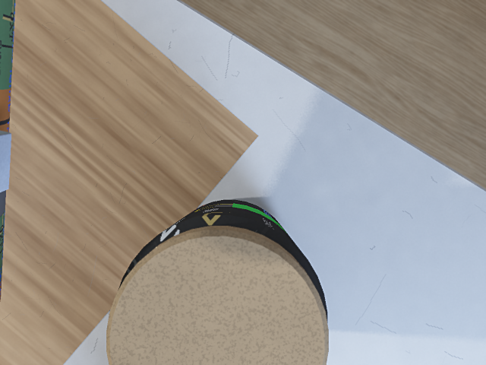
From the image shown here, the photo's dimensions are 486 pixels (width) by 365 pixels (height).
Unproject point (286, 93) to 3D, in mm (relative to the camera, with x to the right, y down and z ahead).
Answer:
(30, -62, 267)

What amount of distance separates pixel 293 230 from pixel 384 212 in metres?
0.064

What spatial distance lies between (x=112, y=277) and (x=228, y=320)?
0.519 feet

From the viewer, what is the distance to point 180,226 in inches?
6.10

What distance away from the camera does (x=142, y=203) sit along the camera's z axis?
10.54 inches

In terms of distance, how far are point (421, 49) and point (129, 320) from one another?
120.3cm

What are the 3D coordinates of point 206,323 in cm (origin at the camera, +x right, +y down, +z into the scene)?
(-1.3, 5.0, 13.7)

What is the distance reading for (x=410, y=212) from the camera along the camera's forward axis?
268 millimetres

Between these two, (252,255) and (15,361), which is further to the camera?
(15,361)

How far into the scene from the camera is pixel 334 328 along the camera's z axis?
0.884ft

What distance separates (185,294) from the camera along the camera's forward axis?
136mm

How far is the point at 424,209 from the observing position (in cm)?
26.8

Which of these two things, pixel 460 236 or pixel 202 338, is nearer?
pixel 202 338

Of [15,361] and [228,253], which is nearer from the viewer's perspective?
[228,253]

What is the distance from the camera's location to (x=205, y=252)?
136 mm

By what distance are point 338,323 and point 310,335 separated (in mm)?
146

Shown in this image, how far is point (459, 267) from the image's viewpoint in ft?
0.882

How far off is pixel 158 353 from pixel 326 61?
1093 millimetres

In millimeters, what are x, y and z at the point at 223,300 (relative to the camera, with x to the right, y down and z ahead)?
(-7, 42, 136)

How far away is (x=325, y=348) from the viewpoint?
13.7cm

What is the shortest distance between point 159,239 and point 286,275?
0.173 ft
